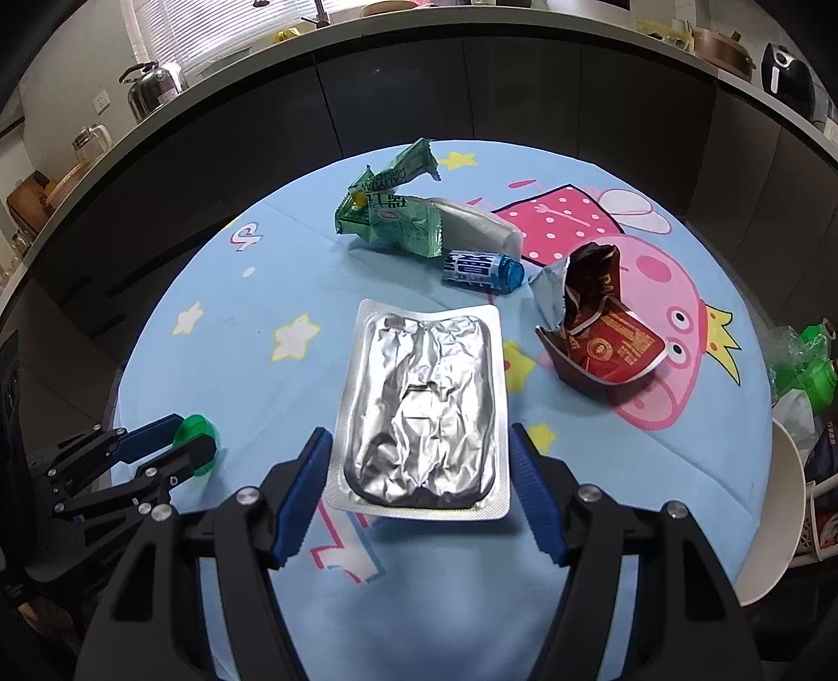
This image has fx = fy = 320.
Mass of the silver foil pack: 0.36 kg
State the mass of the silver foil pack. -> 0.36 kg
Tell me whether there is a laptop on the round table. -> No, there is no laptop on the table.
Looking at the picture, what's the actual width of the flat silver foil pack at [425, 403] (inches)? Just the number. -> 2.5
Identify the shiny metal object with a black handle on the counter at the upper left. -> It is a kettle.
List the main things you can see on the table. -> Silver foil pack, green wrappers, small blue-and-white item, torn red-brown packet, green round object
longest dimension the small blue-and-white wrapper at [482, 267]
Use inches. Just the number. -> 2.0
